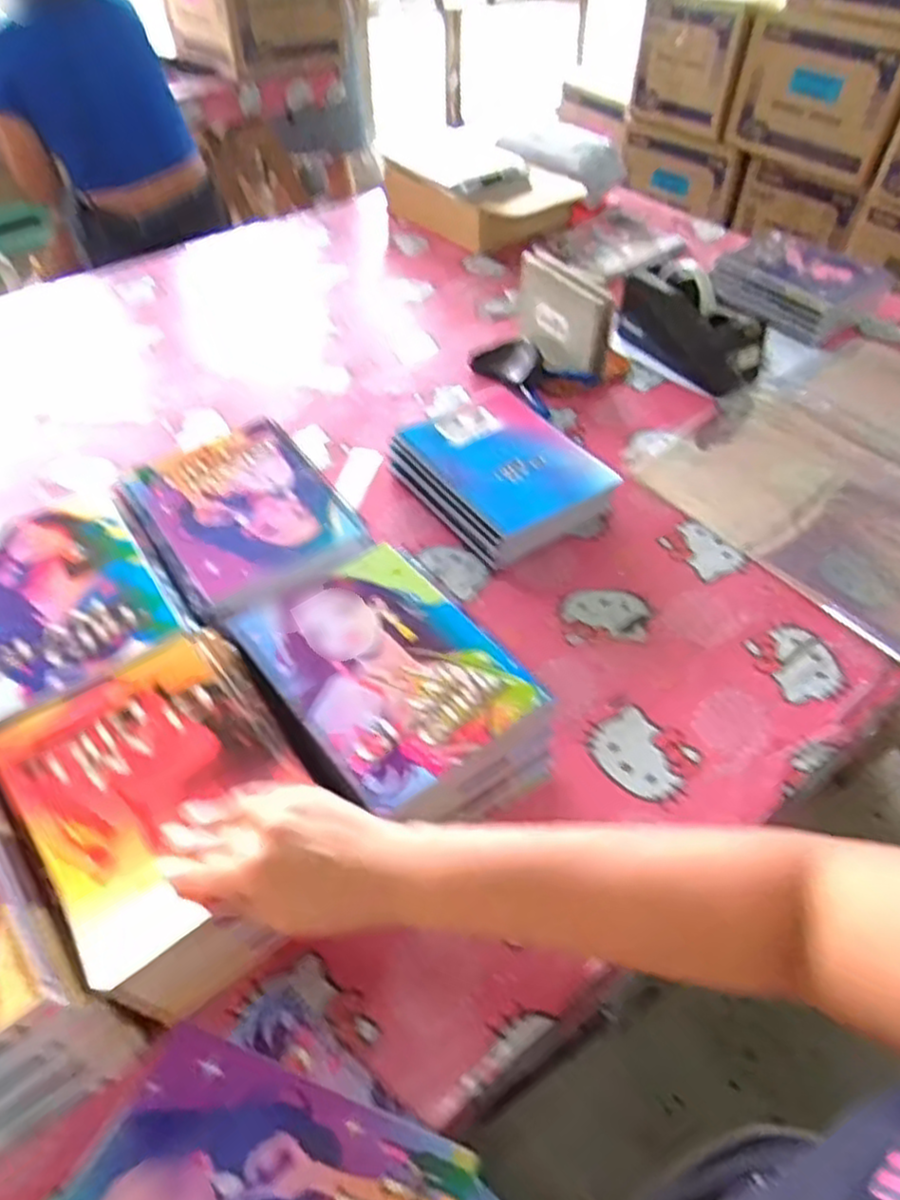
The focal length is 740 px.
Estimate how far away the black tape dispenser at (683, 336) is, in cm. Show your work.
Endpoints: (625, 279), (761, 368)
Physical size ≈ 20.9 cm
Size in pixels = √((761 - 625)² + (368 - 279)²) = 163 px
Distance = focal length × physical size / size in pixels = 740 × 20.9 / 163 = 94.9 cm
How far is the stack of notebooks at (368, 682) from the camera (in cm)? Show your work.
Endpoints: (328, 576), (490, 811)
Physical size ≈ 22.4 cm
Size in pixels = √((490 - 328)² + (811 - 576)²) = 285 px
Distance = focal length × physical size / size in pixels = 740 × 22.4 / 285 = 58.2 cm
